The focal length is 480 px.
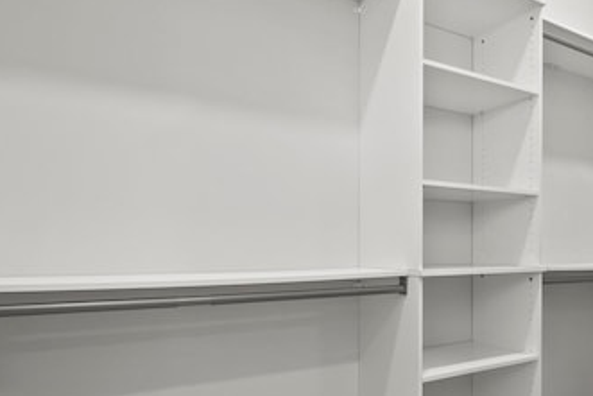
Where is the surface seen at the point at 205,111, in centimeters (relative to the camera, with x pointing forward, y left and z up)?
(161, 28, 26)

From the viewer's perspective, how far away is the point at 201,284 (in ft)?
4.17

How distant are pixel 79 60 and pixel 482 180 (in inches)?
61.0

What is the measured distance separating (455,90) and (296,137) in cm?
65

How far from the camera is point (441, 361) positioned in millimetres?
1687

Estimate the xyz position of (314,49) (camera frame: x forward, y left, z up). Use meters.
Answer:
(1.80, -0.08, 0.52)

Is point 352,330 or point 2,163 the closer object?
point 2,163

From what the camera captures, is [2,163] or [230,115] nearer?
[2,163]

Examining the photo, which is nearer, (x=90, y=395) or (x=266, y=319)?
(x=90, y=395)

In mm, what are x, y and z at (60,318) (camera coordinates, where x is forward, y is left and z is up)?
(1379, 635, -336)

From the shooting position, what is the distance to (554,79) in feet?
8.01

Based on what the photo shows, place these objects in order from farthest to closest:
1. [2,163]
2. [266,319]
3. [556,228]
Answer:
[556,228]
[266,319]
[2,163]

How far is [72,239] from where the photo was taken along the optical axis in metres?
1.41

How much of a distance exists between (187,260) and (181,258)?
0.02 m

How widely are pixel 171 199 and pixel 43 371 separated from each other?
22.9 inches

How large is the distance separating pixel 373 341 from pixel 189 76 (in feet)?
3.58

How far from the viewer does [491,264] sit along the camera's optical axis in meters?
1.94

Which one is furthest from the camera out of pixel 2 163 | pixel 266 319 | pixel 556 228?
pixel 556 228

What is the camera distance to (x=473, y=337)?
2012mm

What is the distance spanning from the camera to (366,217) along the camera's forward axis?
178 centimetres

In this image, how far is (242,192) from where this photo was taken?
1639 mm

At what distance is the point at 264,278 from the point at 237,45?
0.80 m

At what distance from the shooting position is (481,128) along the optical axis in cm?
209
